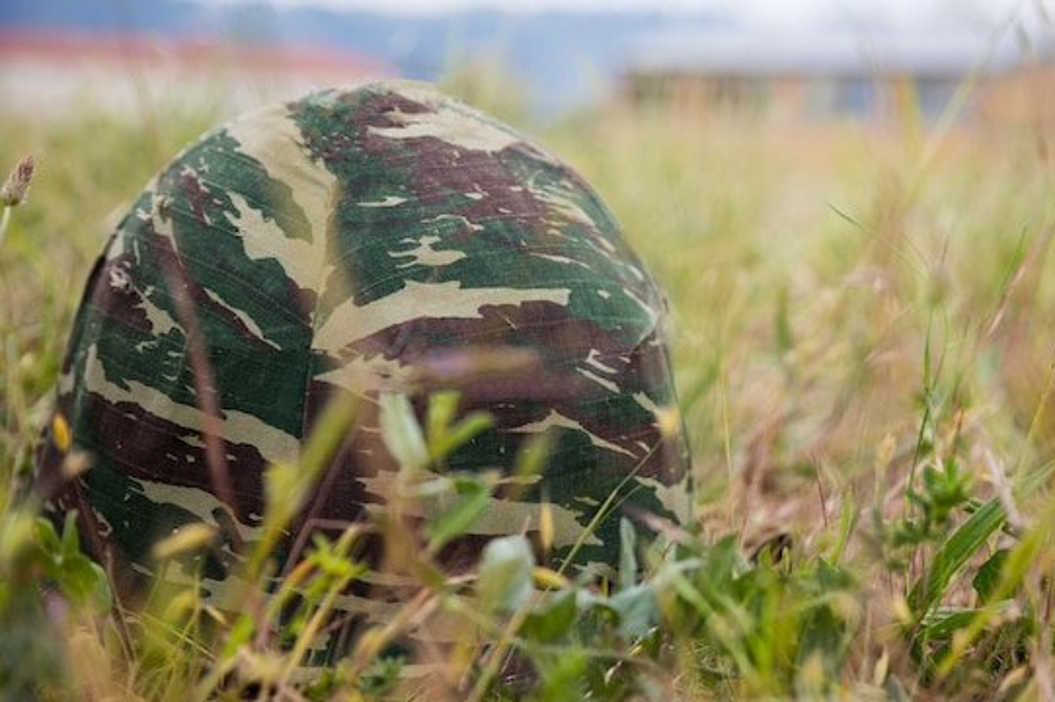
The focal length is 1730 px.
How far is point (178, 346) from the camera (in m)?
0.69
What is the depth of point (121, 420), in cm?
69.9
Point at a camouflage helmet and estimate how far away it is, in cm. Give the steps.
Position in the image: (365, 322)
Edge pixels: (67, 351), (664, 316)
Apparent size = √((664 − 67)² + (351 − 316)²) = 598 px
Real size ≈ 24.2 cm
Distance = focal length × real size / apparent size = 1730 × 24.2 / 598 = 70.0 cm
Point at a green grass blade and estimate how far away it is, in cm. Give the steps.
Position in the image: (954, 556)
Edge pixels: (911, 609), (999, 502)
Apparent size = √((999 − 911)² + (609 − 502)²) = 139 px
Real size ≈ 5.4 cm
Distance = focal length × real size / apparent size = 1730 × 5.4 / 139 = 67.2 cm
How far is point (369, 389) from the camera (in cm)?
68.4
